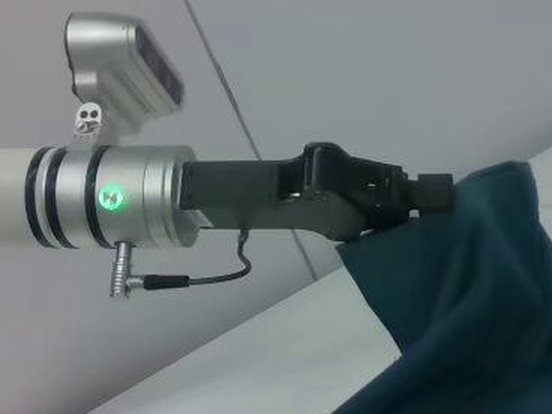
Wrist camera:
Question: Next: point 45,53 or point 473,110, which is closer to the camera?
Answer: point 45,53

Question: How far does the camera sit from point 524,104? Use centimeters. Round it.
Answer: 98cm

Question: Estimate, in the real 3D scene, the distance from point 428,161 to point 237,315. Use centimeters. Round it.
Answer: 26cm

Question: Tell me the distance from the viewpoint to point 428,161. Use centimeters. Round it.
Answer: 96cm

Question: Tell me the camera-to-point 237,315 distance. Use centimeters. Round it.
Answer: 91cm

